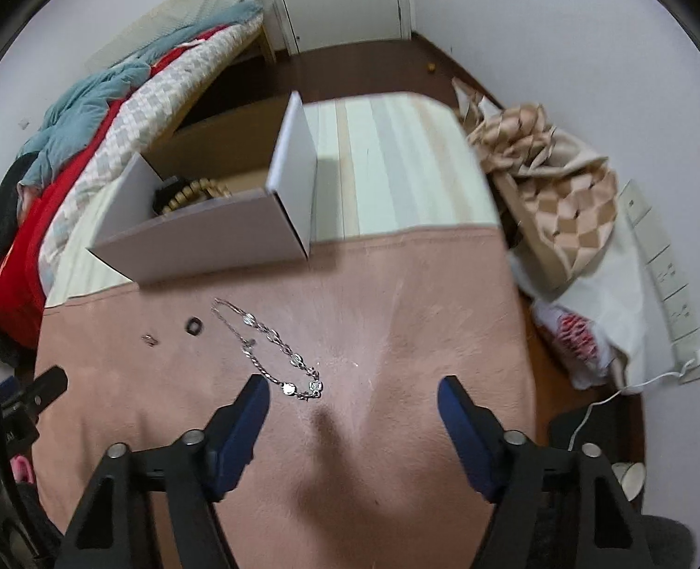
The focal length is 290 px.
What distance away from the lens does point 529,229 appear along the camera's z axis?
0.444 meters

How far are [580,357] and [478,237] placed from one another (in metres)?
0.422

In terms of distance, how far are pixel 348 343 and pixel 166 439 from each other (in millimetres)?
153

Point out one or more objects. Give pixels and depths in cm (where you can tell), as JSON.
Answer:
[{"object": "wooden bead bracelet", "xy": [195, 196]}, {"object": "tiny stud", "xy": [149, 340], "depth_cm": 19.1}, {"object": "small black ring", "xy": [195, 326]}, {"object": "silver chain", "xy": [267, 347]}, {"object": "white cardboard box", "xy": [207, 247], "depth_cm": 17.8}, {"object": "checkered bag", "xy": [555, 175], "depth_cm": 46.3}]

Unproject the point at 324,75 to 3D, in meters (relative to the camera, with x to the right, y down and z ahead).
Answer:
(-0.148, -1.196, 1.305)

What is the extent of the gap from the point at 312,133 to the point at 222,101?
162.6 cm

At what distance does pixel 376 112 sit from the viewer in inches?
10.64

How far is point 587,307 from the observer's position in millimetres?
396

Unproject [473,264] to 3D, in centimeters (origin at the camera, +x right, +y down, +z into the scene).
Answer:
(8.3, -1.4, 18.0)

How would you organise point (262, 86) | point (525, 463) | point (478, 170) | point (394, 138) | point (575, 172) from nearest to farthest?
point (525, 463), point (478, 170), point (394, 138), point (575, 172), point (262, 86)

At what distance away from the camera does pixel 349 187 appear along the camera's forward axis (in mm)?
225

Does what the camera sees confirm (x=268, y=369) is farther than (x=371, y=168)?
No

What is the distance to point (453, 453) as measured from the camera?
0.131 m

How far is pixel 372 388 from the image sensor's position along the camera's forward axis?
0.155m

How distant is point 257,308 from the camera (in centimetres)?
18.8

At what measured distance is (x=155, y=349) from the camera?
0.187 m

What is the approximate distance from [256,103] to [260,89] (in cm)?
22.0

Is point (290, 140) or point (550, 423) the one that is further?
point (550, 423)
